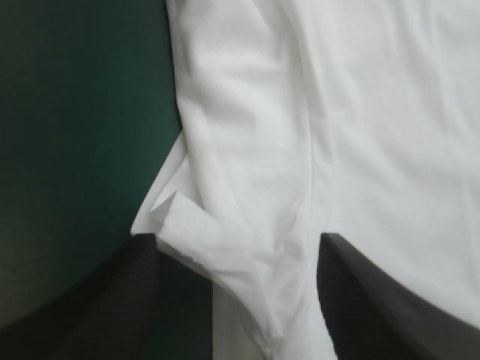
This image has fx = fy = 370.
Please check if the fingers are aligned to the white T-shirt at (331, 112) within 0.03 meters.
No.
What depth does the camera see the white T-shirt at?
0.210 meters.
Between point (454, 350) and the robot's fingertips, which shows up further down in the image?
Point (454, 350).
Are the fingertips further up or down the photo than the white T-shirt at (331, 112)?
Down.
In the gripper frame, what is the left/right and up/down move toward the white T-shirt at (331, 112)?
0.053 meters to the right, 0.024 meters up.
